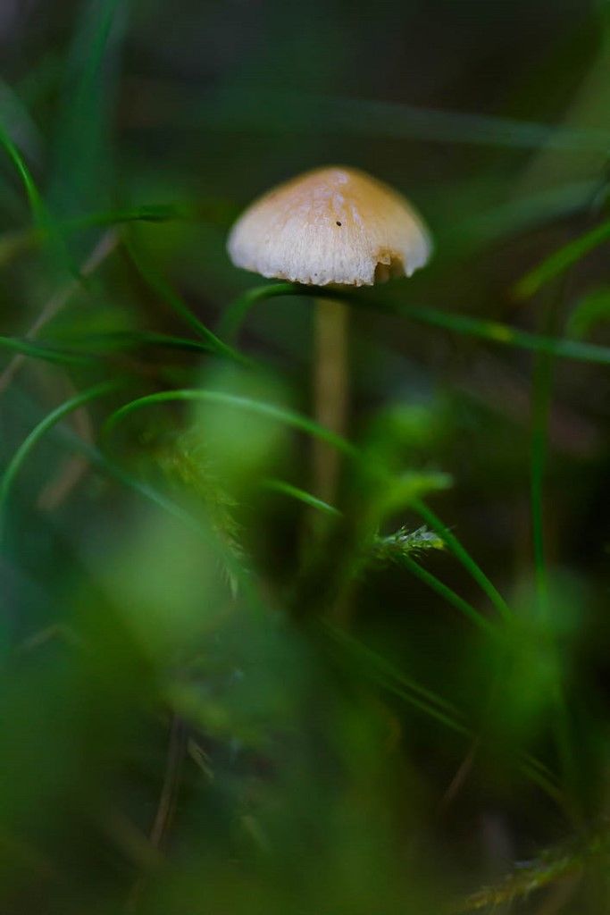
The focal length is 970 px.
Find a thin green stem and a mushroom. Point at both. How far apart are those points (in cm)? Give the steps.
Thin green stem: at (404, 559), depth ≈ 6.6 cm
Mushroom: at (330, 255), depth ≈ 7.3 cm
Gap in the image plane ≈ 2.3 cm
Depth gap = 7.3 − 6.6 = 0.7 cm
Straight-line distance = √(gap in the image plane² + depth gap²) = √(2.3² + 0.7²) = 2.4 cm
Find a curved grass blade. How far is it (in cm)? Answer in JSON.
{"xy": [234, 403], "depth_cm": 6.9}
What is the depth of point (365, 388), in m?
0.103
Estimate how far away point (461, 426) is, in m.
0.094
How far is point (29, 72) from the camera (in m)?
0.099
